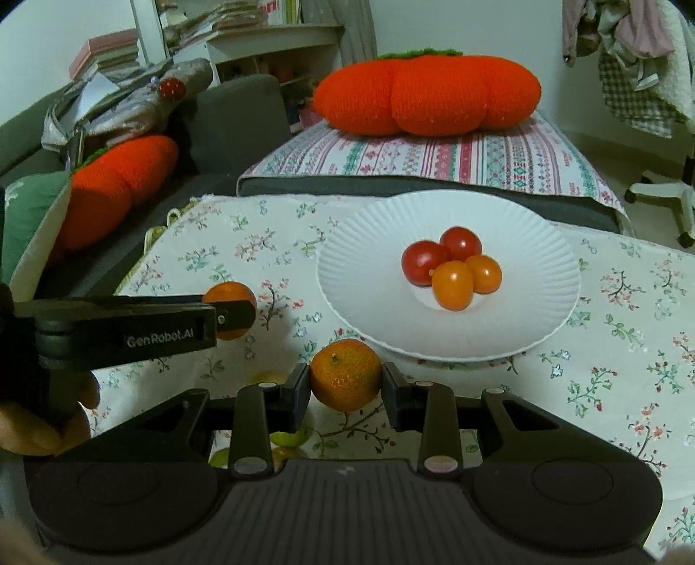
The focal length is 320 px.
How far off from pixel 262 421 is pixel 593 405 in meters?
0.22

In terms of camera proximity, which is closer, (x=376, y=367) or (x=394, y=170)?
(x=376, y=367)

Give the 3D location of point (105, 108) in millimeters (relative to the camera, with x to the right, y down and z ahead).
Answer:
(-464, -364, 415)

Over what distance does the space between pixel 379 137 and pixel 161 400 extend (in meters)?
0.43

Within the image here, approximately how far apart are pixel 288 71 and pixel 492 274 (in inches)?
71.65

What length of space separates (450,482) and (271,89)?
0.70m

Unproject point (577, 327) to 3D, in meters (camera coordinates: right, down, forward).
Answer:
(0.191, 0.026, 0.214)

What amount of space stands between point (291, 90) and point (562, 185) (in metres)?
1.73

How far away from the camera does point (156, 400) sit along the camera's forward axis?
0.750 ft

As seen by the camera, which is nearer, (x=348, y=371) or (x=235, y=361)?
(x=348, y=371)

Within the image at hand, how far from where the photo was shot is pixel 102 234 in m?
0.38

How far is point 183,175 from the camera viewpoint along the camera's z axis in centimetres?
52.7

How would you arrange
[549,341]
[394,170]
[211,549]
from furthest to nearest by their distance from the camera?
[394,170] > [549,341] > [211,549]

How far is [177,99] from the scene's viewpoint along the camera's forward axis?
430mm

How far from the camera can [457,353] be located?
18.3 centimetres

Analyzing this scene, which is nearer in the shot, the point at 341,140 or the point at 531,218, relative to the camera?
the point at 531,218

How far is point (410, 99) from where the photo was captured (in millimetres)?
336

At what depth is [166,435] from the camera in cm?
6.1

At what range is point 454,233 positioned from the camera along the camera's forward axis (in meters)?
0.27

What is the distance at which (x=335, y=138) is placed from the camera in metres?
0.46

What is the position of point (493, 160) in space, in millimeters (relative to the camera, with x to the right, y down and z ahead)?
(182, -166, 342)

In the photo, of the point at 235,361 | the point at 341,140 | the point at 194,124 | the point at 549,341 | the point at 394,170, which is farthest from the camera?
the point at 194,124
